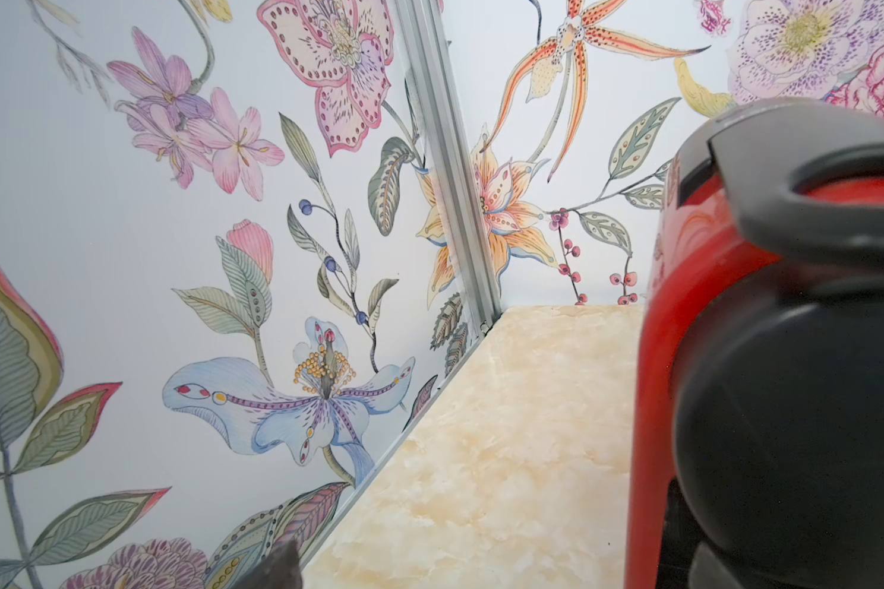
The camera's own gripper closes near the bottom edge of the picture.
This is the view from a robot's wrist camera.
how much sideways and how much vertical for the gripper to target the red machine located at (x=704, y=365)
(in inches) No need to be exact.

right by 2, up by 2

